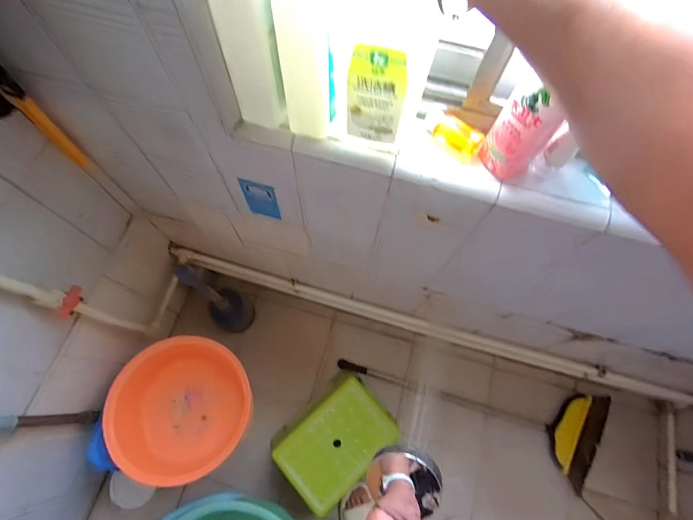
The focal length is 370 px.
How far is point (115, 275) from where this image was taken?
91.5 cm

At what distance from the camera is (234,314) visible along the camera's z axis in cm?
122.4

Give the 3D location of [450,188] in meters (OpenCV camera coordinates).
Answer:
(0.148, -0.102, 0.523)

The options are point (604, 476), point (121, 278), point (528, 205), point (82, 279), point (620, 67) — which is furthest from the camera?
point (604, 476)

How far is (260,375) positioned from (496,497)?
88.5 cm

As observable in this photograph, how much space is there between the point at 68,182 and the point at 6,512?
741mm

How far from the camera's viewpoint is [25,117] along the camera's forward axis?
24.40 inches

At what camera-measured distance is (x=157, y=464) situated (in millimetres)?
954

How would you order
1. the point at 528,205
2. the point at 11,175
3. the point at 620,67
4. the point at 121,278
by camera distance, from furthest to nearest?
the point at 121,278, the point at 11,175, the point at 528,205, the point at 620,67

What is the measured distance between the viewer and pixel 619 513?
118.4 cm

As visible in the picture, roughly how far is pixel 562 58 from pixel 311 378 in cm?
122.5

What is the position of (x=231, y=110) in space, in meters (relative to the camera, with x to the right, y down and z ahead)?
(-0.162, -0.211, 0.515)

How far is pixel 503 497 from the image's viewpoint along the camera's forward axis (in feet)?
3.981

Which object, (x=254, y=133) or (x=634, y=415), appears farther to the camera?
(x=634, y=415)

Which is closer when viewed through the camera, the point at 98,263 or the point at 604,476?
the point at 98,263

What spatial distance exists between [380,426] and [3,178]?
37.65 inches

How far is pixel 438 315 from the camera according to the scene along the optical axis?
3.772ft

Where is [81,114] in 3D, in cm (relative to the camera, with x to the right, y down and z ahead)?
(-45.2, -24.8, 62.4)

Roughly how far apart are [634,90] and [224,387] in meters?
1.066

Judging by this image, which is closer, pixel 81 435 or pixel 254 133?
pixel 254 133

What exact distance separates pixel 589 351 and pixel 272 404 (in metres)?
1.072

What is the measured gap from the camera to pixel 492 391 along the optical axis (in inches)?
50.85

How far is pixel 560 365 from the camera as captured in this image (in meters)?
1.206
